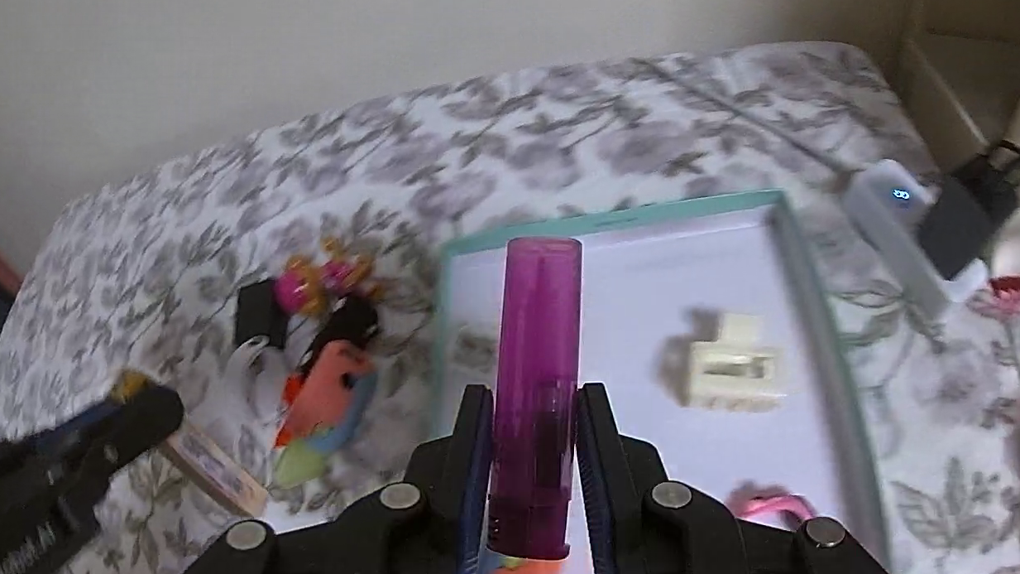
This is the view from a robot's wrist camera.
1. Width across the purple lighter at (543, 270), please. Report lengths in cm.
1.9 cm
2. The purple lighter at (543, 270) vs the tray at (668, 267), which is nearer the lens?
the purple lighter
3. How far is the purple lighter at (543, 270) from the tray at (668, 267), in cm?
21.6 cm
